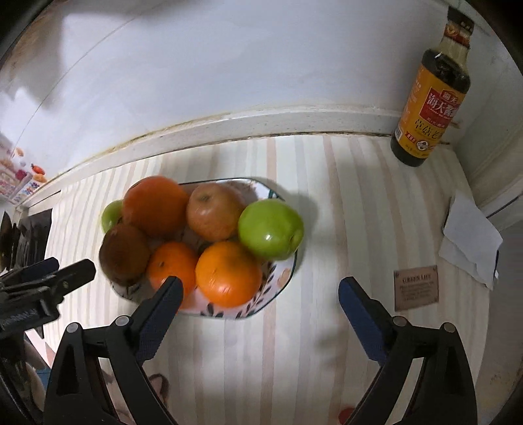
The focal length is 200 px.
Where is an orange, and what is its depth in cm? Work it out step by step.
Pixel: (227, 272)
Opposite edges: (203, 251), (251, 298)
Size in the image = sqrt((251 - 203)^2 + (298 - 251)^2) = 67 px
Actual size: about 6.0 cm
Depth = focal length * actual size / size in the image = 200 * 6.0 / 67 = 17.9 cm
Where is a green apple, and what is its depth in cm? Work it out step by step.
Pixel: (269, 227)
Opposite edges: (244, 209), (296, 249)
Size in the image = sqrt((296 - 244)^2 + (249 - 209)^2) = 66 px
Actual size: about 5.7 cm
Depth = focal length * actual size / size in the image = 200 * 5.7 / 66 = 17.3 cm
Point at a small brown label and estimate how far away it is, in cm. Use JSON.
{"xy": [415, 287], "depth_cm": 17.7}
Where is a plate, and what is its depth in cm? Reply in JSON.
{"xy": [278, 287], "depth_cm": 18.2}
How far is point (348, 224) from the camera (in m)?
0.218
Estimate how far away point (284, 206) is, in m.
0.166
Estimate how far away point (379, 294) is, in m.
0.185
